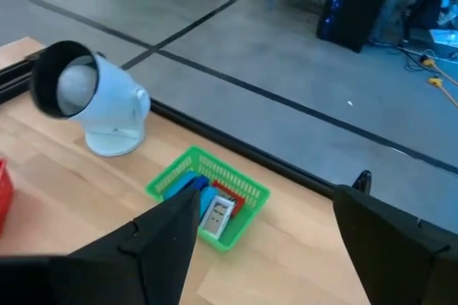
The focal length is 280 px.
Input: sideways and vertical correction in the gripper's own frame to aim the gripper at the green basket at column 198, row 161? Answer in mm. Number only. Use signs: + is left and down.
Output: [+90, +124]
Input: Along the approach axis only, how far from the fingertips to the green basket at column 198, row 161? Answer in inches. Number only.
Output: 13.1
